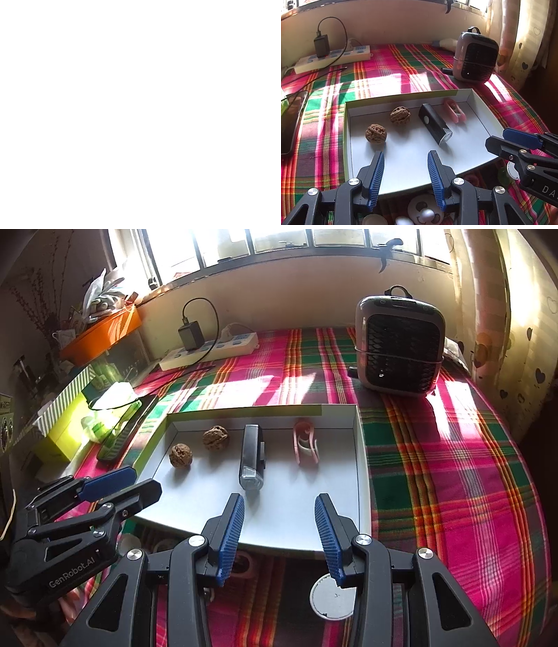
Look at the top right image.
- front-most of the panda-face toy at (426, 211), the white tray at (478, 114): The panda-face toy
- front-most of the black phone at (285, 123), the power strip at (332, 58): The black phone
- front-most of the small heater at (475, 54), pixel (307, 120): Pixel (307, 120)
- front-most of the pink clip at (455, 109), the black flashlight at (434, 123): The black flashlight
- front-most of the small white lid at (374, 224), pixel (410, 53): The small white lid at (374, 224)
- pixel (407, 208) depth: 5.0 inches
